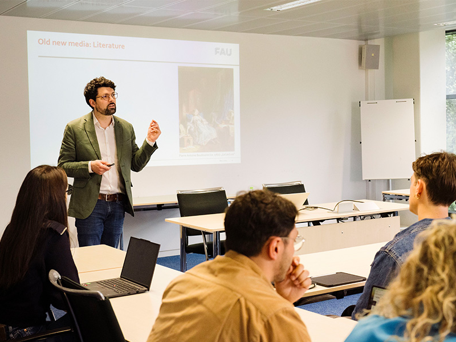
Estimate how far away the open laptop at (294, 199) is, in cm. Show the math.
Opposite edges: (279, 195), (309, 192)
True size: about 25.5 cm
Size in the image = sqrt((309 - 279)^2 + (195 - 192)^2) = 30 px
Focal length: about 570 px
Depth = focal length * true size / size in the image = 570 * 25.5 / 30 = 484.5 cm
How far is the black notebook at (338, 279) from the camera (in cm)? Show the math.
Opposite edges: (311, 278), (366, 278)
True size: about 27.4 cm
Size in the image = 366 - 311 = 55 px
Depth = focal length * true size / size in the image = 570 * 27.4 / 55 = 284.0 cm
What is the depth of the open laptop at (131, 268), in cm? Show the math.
Opposite edges: (105, 296), (159, 244)
True size: about 36.2 cm
Size in the image = sqrt((159 - 105)^2 + (296 - 244)^2) = 75 px
Depth = focal length * true size / size in the image = 570 * 36.2 / 75 = 275.1 cm
